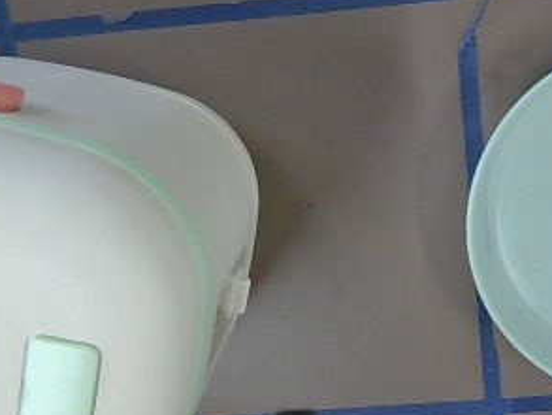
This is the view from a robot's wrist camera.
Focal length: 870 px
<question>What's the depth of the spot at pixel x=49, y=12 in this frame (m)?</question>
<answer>Roughly 0.479 m.</answer>
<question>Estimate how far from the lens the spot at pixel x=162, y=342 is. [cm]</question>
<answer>Roughly 32.9 cm.</answer>
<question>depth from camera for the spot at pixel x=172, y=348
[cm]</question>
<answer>Roughly 33.2 cm.</answer>
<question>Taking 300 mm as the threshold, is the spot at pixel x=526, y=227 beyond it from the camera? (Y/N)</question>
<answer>Y.</answer>
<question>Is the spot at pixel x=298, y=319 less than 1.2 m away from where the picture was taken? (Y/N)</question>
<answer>Y.</answer>
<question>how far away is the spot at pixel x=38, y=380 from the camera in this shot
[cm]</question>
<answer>Roughly 32.9 cm.</answer>
